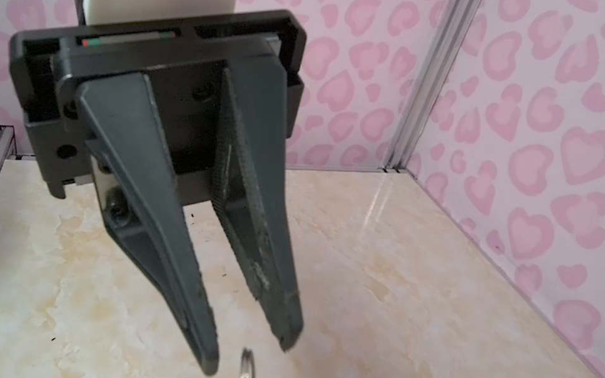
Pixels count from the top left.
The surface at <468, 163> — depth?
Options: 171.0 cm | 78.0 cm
78.0 cm
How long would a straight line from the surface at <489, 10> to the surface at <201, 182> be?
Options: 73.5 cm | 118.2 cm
73.5 cm
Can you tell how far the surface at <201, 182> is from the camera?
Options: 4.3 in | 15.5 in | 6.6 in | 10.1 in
6.6 in
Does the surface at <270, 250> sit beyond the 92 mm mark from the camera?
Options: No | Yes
Yes
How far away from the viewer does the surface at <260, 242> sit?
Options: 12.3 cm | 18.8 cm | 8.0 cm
12.3 cm
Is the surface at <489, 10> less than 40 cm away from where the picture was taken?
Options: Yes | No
No
